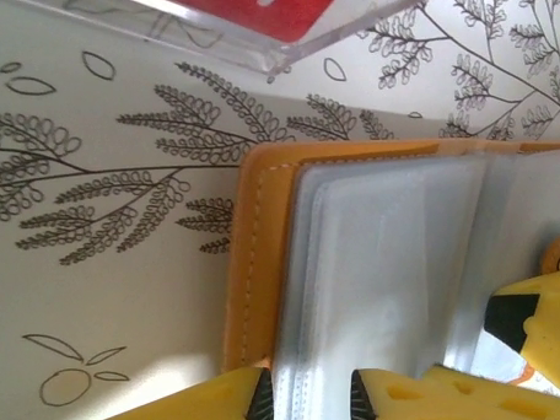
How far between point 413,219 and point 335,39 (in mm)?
46

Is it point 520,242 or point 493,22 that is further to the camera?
point 520,242

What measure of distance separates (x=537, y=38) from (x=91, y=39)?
12.6cm

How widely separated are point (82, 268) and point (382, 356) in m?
0.08

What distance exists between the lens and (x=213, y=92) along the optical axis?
8.8 cm

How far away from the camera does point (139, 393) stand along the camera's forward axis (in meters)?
0.10

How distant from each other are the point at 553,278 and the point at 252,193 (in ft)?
0.41

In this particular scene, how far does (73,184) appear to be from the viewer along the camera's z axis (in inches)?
3.15

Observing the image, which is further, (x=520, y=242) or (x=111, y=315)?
(x=520, y=242)

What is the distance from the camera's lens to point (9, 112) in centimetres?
7.2

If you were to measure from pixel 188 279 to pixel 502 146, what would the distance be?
10.2 cm

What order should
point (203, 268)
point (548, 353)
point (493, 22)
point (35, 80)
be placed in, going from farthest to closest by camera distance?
point (548, 353)
point (493, 22)
point (203, 268)
point (35, 80)

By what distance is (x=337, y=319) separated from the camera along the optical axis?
4.26 inches

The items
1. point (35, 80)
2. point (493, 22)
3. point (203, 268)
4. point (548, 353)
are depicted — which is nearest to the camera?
point (35, 80)

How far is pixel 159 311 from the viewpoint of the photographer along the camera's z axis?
0.315ft

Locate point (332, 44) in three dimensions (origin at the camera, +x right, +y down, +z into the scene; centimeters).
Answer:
(1.1, -3.4, 9.9)

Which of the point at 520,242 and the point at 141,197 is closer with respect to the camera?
the point at 141,197

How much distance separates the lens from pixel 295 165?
0.306 feet

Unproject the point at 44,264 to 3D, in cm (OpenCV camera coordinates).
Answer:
(-3.9, 0.9, 8.1)

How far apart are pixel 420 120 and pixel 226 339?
0.07 metres

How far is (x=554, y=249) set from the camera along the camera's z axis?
16.3cm

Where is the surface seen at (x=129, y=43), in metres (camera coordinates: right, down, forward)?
(-0.024, -0.027, 0.078)

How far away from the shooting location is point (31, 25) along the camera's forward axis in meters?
0.07
